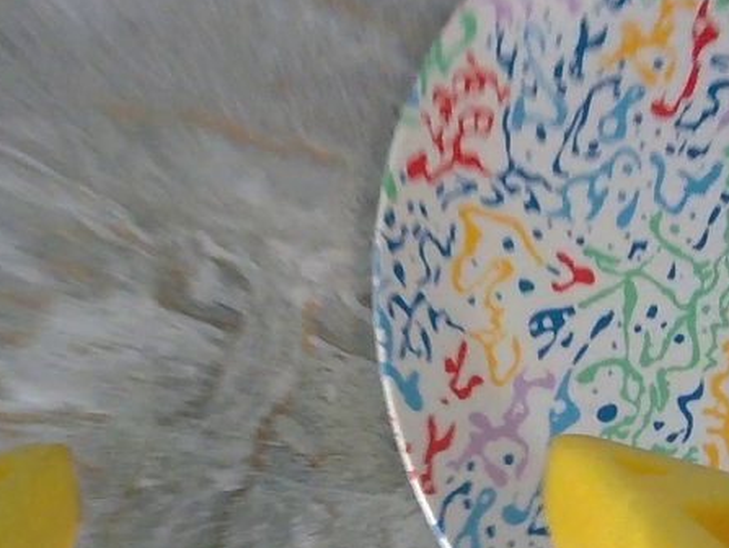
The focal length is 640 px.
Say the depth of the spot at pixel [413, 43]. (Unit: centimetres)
It's roughly 18.1 cm from the lens.
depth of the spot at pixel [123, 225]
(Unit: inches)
Depth: 6.3 in.
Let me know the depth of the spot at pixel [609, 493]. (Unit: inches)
3.2 in, roughly.
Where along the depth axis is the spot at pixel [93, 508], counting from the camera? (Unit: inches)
Maybe 6.2 in.
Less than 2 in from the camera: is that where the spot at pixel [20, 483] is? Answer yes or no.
no
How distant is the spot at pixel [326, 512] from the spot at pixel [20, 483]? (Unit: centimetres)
Close to 10.6 cm.
